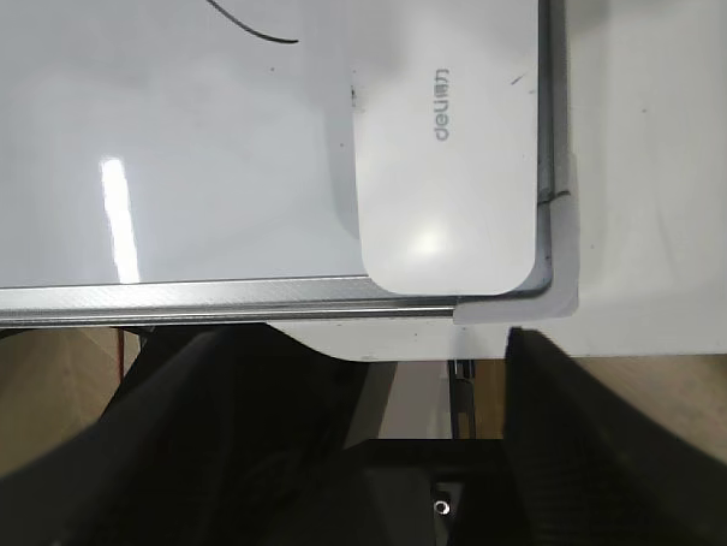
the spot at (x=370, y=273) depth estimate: 0.215 m.
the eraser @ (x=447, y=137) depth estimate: 0.195 m.
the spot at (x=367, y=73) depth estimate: 0.195 m.
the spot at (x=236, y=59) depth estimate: 0.234 m.
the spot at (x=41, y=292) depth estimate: 0.271 m.
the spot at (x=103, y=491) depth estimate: 0.070 m.
